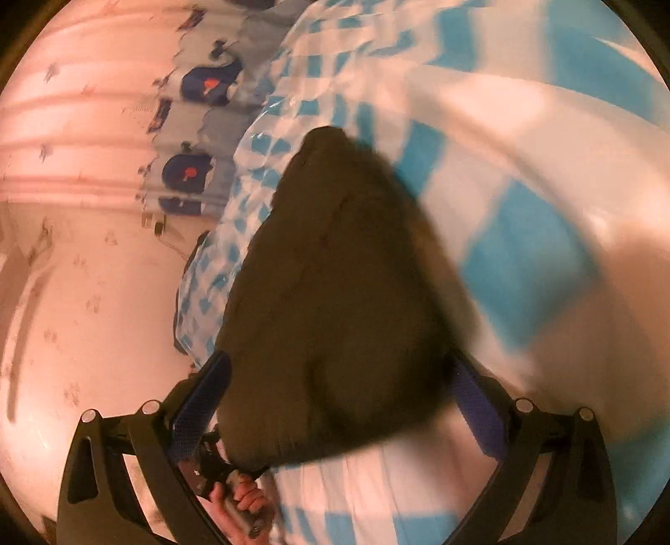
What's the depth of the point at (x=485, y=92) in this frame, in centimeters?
The depth is 7.7 centimetres.
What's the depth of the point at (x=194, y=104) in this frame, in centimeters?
The depth is 73.0 centimetres.
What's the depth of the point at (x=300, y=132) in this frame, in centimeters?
The depth is 44.2 centimetres.
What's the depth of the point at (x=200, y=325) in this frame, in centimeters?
The depth is 85.8 centimetres.
